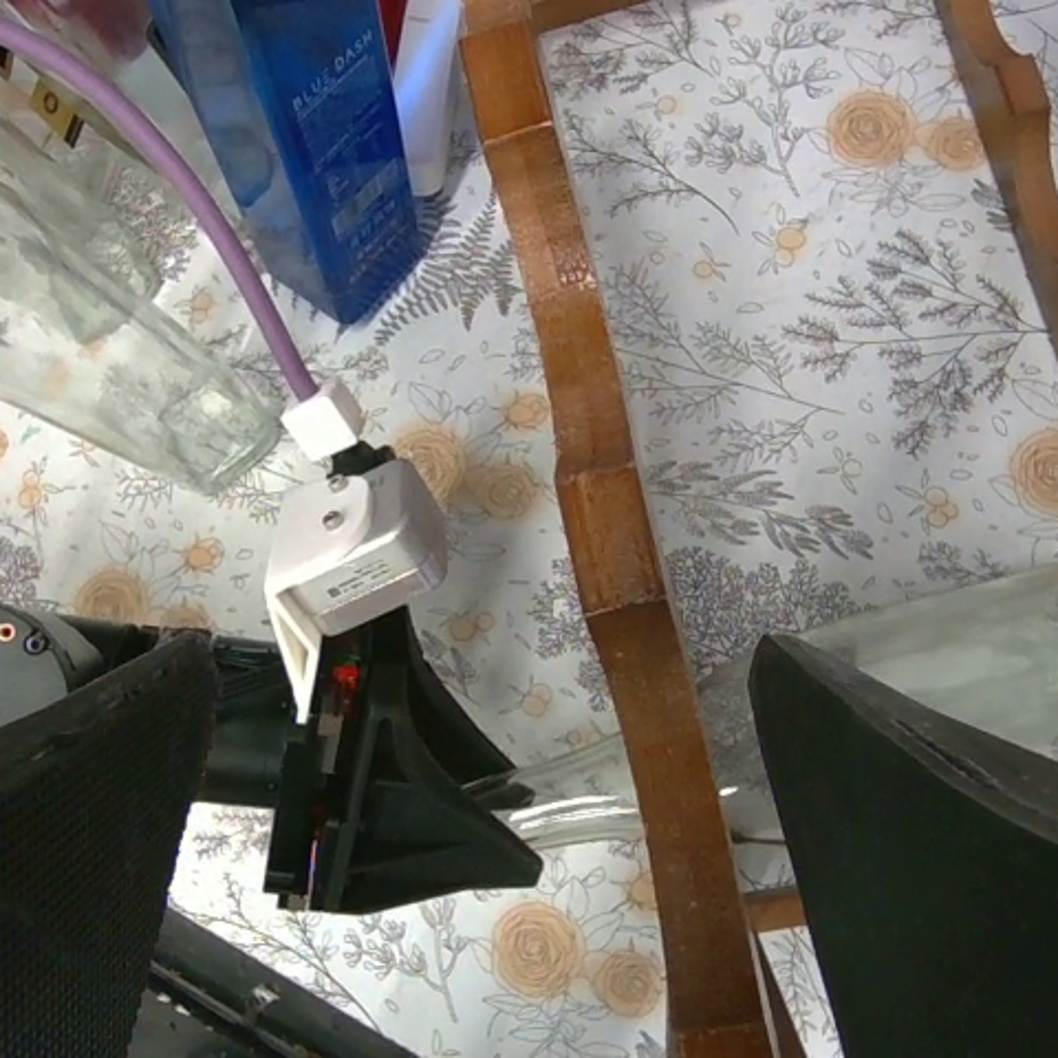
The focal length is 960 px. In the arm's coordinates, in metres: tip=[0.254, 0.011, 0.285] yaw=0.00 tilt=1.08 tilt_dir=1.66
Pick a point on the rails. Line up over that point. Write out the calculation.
Rails: at (607, 508)
Where the gripper would land: (608, 707)
Error right in the picture ≈ 0.018 m
Error up in the picture ≈ 0.029 m
Picture right, in the arm's axes = (cos(yaw), sin(yaw)) = (cos(0.00), sin(0.00)) = (1.000, 0.000)
Picture up, in the arm's axes = (-sin(yaw), cos(yaw)) = (0.000, 1.000)
Move = error right × picture right + error up × picture up = 0.018 × (1.000, 0.000) + 0.029 × (0.000, 1.000) = (0.018, 0.029) m
Goal = tip + move = (0.254, 0.011) + (0.018, 0.029) = (0.272, 0.040) m
Distance to move = √(0.018² + 0.029²) = 0.034 m
Lined up before the move (within 0.02 m)? 0.034 ≥ 0.02, so no
